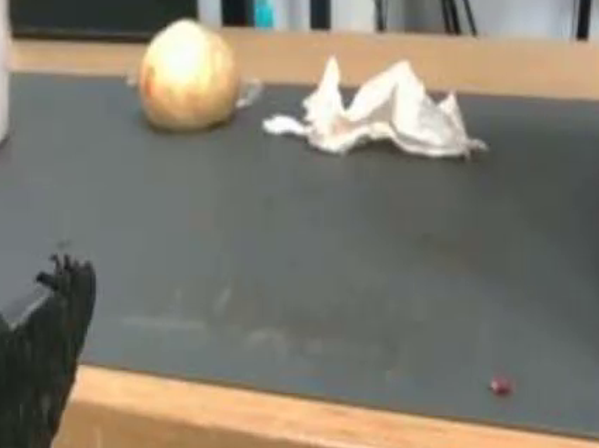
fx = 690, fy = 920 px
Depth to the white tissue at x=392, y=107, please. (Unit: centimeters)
Depth: 48.2 centimeters.
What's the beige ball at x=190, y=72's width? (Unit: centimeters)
Just about 7.3 centimeters.
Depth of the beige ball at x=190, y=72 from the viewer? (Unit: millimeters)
Maybe 502 millimeters.
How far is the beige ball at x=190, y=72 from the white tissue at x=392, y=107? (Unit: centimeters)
14.9 centimeters or so.
